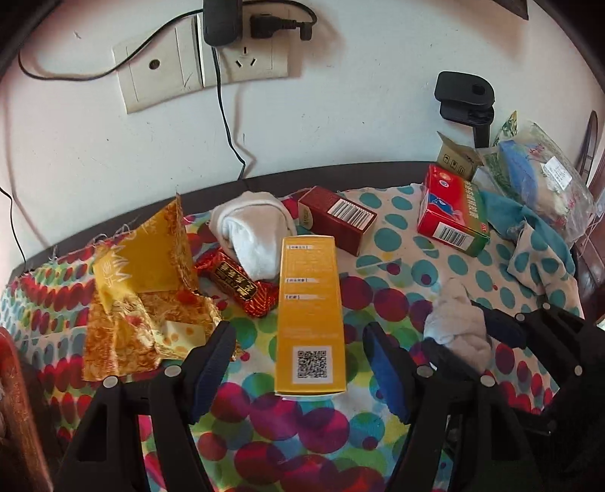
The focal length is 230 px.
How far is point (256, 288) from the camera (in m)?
0.153
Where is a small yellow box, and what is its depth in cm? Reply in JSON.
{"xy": [309, 368], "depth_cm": 9.1}
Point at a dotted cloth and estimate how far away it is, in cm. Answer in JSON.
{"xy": [257, 439], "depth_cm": 10.7}
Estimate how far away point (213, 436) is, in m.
0.104
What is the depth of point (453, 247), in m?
0.192
